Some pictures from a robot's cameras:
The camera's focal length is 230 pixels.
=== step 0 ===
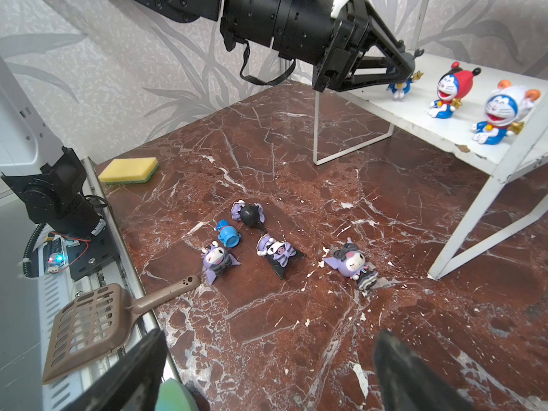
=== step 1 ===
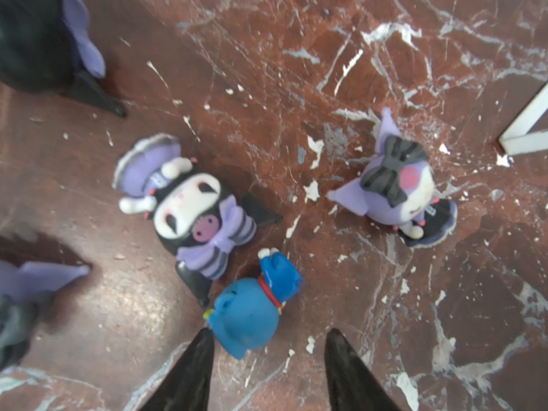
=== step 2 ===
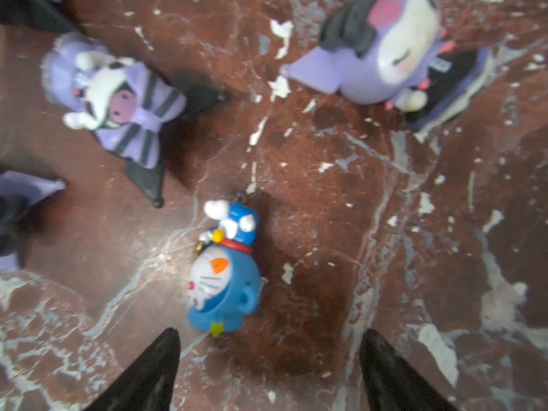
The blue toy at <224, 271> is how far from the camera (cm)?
8.4 cm
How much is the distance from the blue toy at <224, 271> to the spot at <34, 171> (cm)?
11.9 cm
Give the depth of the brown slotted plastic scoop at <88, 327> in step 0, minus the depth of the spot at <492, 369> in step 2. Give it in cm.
17.7 cm
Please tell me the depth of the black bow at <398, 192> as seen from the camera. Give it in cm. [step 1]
10.8 cm
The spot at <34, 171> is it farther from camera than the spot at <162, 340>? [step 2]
yes
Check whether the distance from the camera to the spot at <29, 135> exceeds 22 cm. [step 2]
no
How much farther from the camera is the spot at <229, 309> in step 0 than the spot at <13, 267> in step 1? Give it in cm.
21.9 cm
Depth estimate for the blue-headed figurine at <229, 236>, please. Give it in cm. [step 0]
36.0 cm
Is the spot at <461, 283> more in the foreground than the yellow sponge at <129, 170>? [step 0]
yes
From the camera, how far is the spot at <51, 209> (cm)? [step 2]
11.7 cm
